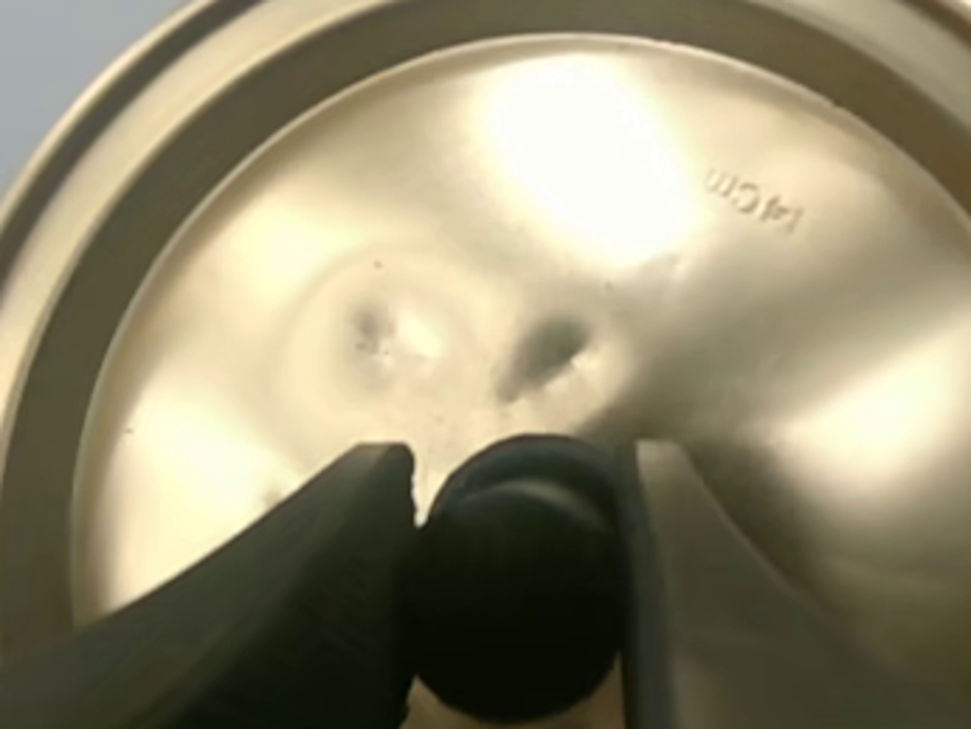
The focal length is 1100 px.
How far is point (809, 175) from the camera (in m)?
0.146
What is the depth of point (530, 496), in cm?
11.8
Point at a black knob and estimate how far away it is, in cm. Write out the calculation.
Pixel: (516, 609)
Edges: (512, 443), (512, 721)
Span in pixels = 721 − 443 = 278 px
Actual span ≈ 3.0 cm
Distance from the camera = focal length × actual span / span in pixels = 1100 × 3.0 / 278 = 11.9 cm
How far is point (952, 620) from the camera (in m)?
0.135
